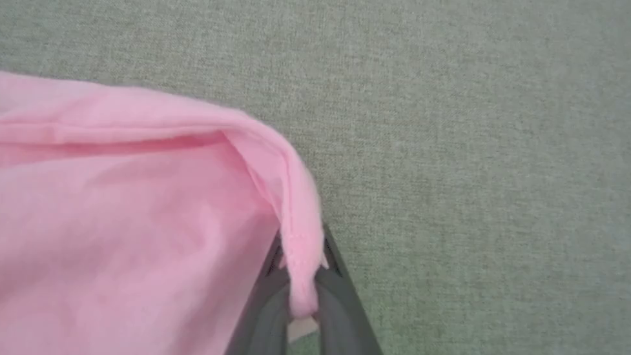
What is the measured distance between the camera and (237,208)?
11.0 centimetres

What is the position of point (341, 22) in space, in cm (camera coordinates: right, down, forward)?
(1.2, -7.4, 15.3)

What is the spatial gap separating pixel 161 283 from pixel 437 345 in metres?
0.096

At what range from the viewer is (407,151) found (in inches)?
5.26

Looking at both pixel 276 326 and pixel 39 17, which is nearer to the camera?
pixel 276 326

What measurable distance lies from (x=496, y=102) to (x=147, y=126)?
0.150 meters

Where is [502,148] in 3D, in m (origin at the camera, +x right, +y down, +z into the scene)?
(0.082, -0.013, 0.143)

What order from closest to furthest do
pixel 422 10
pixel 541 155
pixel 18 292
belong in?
pixel 18 292
pixel 541 155
pixel 422 10

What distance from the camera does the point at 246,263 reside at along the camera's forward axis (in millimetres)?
105

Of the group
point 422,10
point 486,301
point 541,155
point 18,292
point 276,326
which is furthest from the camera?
point 422,10

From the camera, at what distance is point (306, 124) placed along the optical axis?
12.9 centimetres

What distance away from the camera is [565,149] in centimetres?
14.9

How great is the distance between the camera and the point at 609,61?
7.07 inches

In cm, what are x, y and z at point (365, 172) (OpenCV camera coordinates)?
(2.0, -0.2, 12.7)

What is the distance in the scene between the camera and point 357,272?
0.114 metres

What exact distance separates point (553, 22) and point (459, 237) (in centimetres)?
14.7

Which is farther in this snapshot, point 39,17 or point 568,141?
point 568,141

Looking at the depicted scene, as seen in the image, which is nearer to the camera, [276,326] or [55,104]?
[276,326]

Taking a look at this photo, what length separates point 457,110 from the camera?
146 millimetres

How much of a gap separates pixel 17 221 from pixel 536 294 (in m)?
0.183

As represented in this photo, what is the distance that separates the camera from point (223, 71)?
0.132m

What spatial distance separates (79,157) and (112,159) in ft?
0.043

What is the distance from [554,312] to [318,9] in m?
0.164
